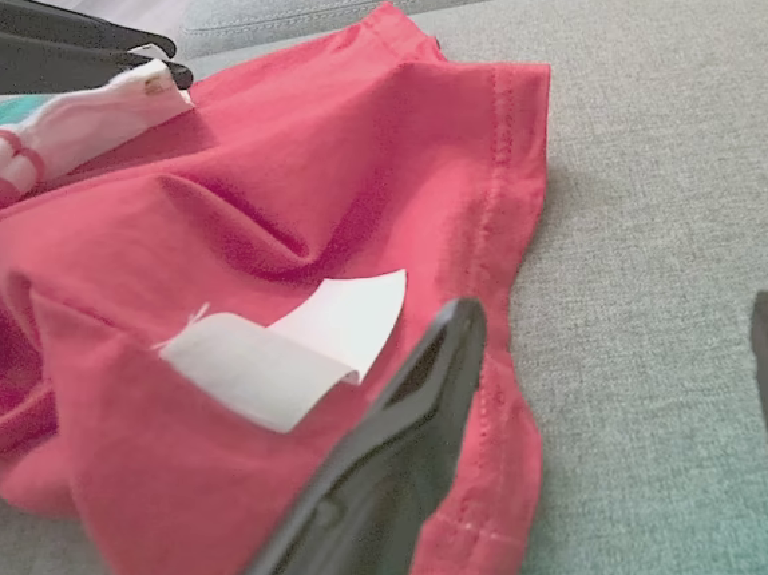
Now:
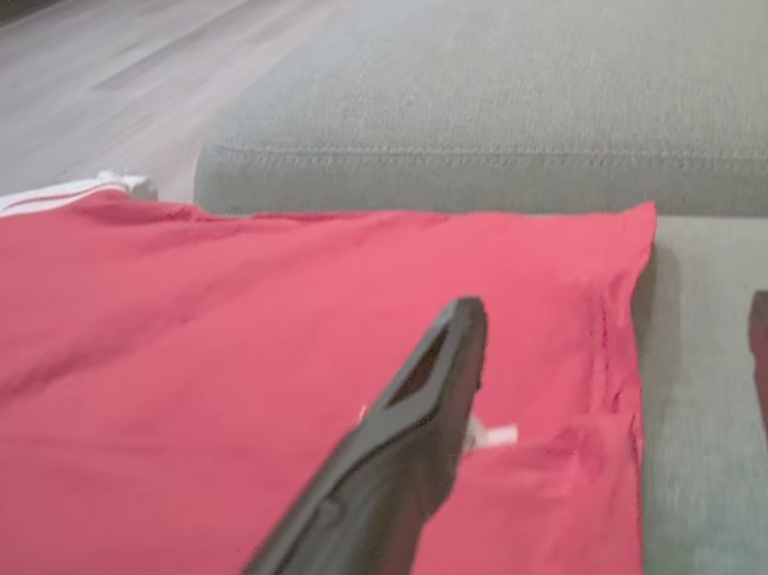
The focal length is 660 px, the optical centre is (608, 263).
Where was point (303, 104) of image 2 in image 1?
out of view
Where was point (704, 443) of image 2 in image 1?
[690, 34]
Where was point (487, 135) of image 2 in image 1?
out of view
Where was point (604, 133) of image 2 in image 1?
out of view
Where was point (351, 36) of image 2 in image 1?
out of view
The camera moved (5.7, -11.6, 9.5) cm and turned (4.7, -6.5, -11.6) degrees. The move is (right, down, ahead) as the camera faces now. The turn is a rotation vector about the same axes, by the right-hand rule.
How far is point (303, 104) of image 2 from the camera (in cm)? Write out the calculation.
In image 1: out of view, so can't triangulate
Estimated depth ≈ 49.1 cm
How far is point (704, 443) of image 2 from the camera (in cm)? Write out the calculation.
In image 1: (690, 34)
Lens distortion: small
Corrected for the turn = (690, 34) rotated by (-4.7, 6.5, 11.6) degrees = (804, 117)
Parallax in y = 117 − 443 = -326 px
Pixels from centre = 117 − 263 = -146 px
Depth = (focal length × move down − pixels from centre × move ahead) / parallax = (660 × (-11.6) − (-146) × 9.5) / (-326) = (-7656 − (-1387)) / (-326) = -6269 / (-326) = 19.2 cm
